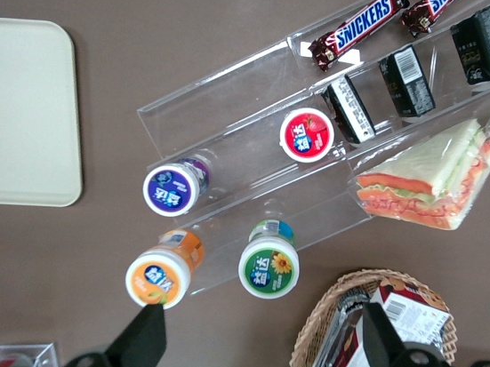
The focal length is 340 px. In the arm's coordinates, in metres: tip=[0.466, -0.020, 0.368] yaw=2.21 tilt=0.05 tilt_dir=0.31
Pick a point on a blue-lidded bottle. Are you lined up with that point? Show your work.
Blue-lidded bottle: at (172, 188)
Going straight down, the gripper lands at: (287, 180)
Offset right in the image ≈ -0.115 m
Offset up in the image ≈ 0.020 m, ignoring height (the point only appears below the landing spot because of the viewpoint)
Image right, in the arm's axes = (cos(yaw), sin(yaw)) = (cos(2.21), sin(2.21)) = (-0.597, 0.803)
Image up, in the arm's axes = (-sin(yaw), cos(yaw)) = (-0.803, -0.597)
Move = offset right × image right + offset up × image up = -0.115 × (-0.597, 0.803) + 0.020 × (-0.803, -0.597) = (0.053, -0.104) m
Goal = tip + move = (0.466, -0.020) + (0.053, -0.104) = (0.519, -0.124) m
Length of the move = √(0.053² + (-0.104)²) = 0.117 m
Lined up (within 0.02 m)? 0.117 ≥ 0.02, so no
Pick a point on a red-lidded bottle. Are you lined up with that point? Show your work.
Red-lidded bottle: at (309, 135)
Going straight down, the gripper lands at: (287, 180)
Offset right in the image ≈ 0.027 m
Offset up in the image ≈ 0.071 m
Image right, in the arm's axes = (cos(yaw), sin(yaw)) = (cos(2.21), sin(2.21)) = (-0.597, 0.803)
Image up, in the arm's axes = (-sin(yaw), cos(yaw)) = (-0.803, -0.597)
Move = offset right × image right + offset up × image up = 0.027 × (-0.597, 0.803) + 0.071 × (-0.803, -0.597) = (-0.073, -0.021) m
Goal = tip + move = (0.466, -0.020) + (-0.073, -0.021) = (0.393, -0.041) m
Length of the move = √((-0.073)² + (-0.021)²) = 0.076 m
Lined up (within 0.02 m)? 0.076 ≥ 0.02, so no
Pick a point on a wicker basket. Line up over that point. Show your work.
Wicker basket: at (331, 325)
Going straight down, the gripper lands at: (287, 180)
Offset right in the image ≈ 0.061 m
Offset up in the image ≈ -0.208 m
Image right, in the arm's axes = (cos(yaw), sin(yaw)) = (cos(2.21), sin(2.21)) = (-0.597, 0.803)
Image up, in the arm's axes = (-sin(yaw), cos(yaw)) = (-0.803, -0.597)
Move = offset right × image right + offset up × image up = 0.061 × (-0.597, 0.803) + (-0.208) × (-0.803, -0.597) = (0.131, 0.173) m
Goal = tip + move = (0.466, -0.020) + (0.131, 0.173) = (0.597, 0.153) m
Length of the move = √(0.131² + 0.173²) = 0.217 m
Lined up to begin with (within 0.02 m)? 0.217 ≥ 0.02, so no
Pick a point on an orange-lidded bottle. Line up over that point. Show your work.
Orange-lidded bottle: at (158, 279)
Going straight down, the gripper lands at: (287, 180)
Offset right in the image ≈ -0.112 m
Offset up in the image ≈ -0.053 m
Image right, in the arm's axes = (cos(yaw), sin(yaw)) = (cos(2.21), sin(2.21)) = (-0.597, 0.803)
Image up, in the arm's axes = (-sin(yaw), cos(yaw)) = (-0.803, -0.597)
Move = offset right × image right + offset up × image up = -0.112 × (-0.597, 0.803) + (-0.053) × (-0.803, -0.597) = (0.109, -0.058) m
Goal = tip + move = (0.466, -0.020) + (0.109, -0.058) = (0.575, -0.078) m
Length of the move = √(0.109² + (-0.058)²) = 0.123 m
Lined up to begin with (within 0.02 m)? 0.123 ≥ 0.02, so no
